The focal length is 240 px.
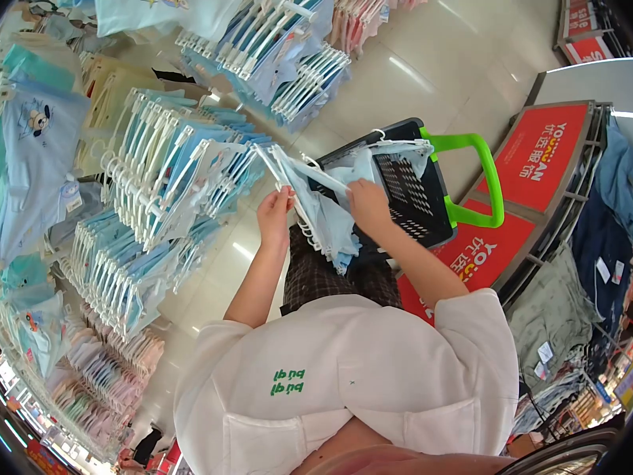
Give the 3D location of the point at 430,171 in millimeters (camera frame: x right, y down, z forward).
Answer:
(350, -197, 665)

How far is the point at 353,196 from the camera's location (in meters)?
0.454

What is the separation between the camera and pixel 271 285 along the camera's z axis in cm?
42.9

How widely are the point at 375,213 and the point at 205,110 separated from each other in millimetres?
601

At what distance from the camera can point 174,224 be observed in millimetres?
489

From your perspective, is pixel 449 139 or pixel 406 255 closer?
pixel 406 255

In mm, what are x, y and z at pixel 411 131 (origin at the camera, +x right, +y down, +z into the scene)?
(287, -313, 636)

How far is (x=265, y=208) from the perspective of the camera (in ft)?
1.469

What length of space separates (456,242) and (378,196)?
2.658ft

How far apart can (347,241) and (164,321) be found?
1.871 m

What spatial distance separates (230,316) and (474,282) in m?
0.846

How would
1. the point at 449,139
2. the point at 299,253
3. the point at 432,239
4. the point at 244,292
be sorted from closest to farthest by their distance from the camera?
1. the point at 244,292
2. the point at 449,139
3. the point at 432,239
4. the point at 299,253

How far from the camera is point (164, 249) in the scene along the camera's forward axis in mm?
595

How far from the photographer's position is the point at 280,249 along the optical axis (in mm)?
429

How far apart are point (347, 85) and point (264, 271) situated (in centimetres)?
119.0

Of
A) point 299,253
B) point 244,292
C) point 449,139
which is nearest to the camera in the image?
point 244,292

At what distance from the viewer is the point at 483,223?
0.499 meters

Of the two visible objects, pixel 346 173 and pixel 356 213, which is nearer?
pixel 356 213

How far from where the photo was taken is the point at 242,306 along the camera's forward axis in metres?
0.401

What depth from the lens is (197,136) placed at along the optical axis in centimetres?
38.6

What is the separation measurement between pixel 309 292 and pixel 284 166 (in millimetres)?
329

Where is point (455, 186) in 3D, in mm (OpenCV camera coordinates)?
(851, -303, 1280)
